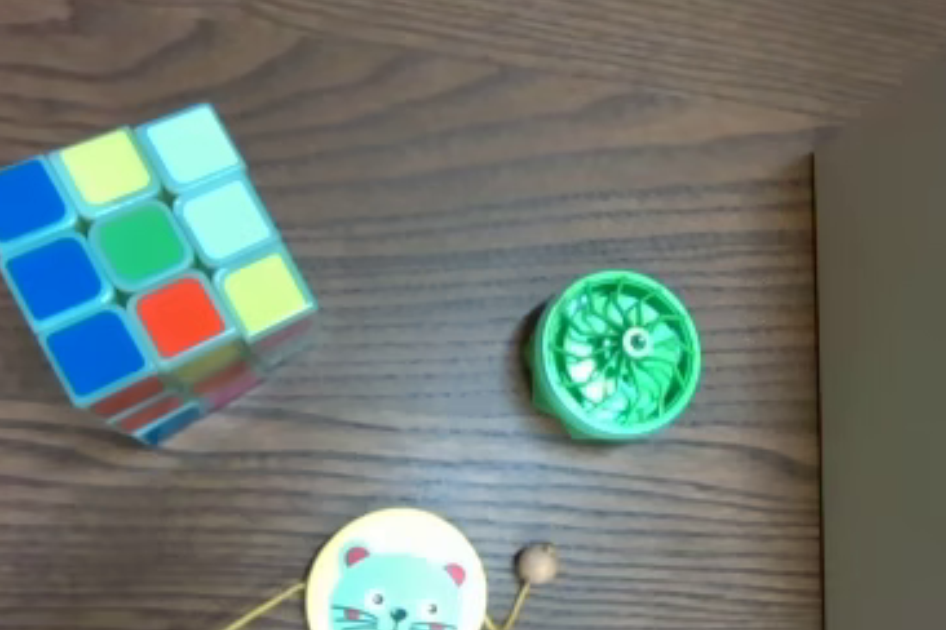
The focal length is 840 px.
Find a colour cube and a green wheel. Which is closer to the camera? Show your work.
Colour cube: pixel (161, 290), depth ≈ 18.7 cm
Green wheel: pixel (613, 352), depth ≈ 25.3 cm
Compare the depths: 18.7 < 25.3
Answer: colour cube
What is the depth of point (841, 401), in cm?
28.4
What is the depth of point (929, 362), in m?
0.240
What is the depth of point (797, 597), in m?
0.282
